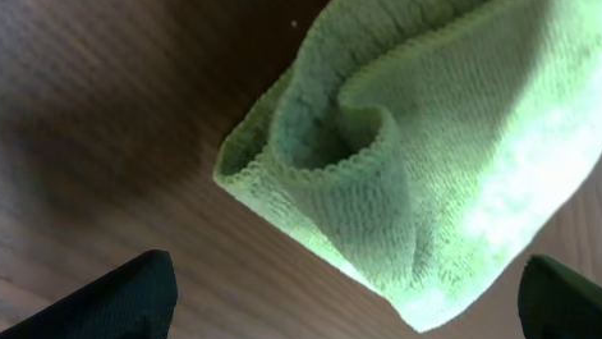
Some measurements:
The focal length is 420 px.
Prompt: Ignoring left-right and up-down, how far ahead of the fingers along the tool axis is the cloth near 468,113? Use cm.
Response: about 4.5 centimetres

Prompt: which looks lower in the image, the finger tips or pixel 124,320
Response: pixel 124,320

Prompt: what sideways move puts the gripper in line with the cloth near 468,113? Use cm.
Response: right 3.9 centimetres

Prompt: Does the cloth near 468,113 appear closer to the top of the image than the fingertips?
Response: yes

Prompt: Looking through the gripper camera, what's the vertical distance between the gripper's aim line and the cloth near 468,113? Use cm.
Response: up 2.0 centimetres

